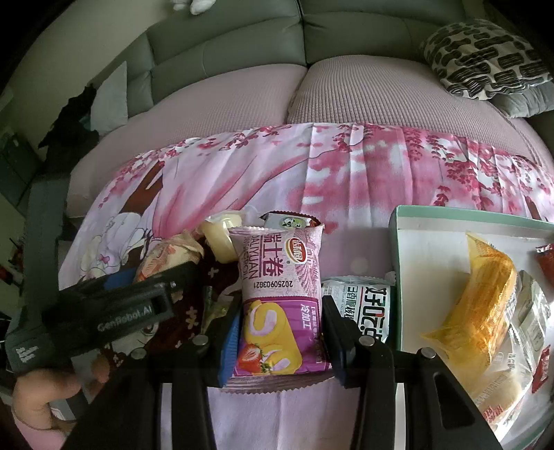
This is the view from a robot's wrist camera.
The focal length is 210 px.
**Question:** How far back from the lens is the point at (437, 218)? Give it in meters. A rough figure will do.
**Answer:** 0.14 m

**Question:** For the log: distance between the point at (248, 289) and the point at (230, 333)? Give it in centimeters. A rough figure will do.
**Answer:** 3 cm

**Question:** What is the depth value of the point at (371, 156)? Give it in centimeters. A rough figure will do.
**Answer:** 21 cm

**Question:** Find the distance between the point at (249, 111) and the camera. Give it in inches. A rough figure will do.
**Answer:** 15 in

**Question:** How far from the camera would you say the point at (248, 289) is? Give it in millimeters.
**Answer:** 102 mm

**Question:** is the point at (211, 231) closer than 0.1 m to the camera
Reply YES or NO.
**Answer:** NO

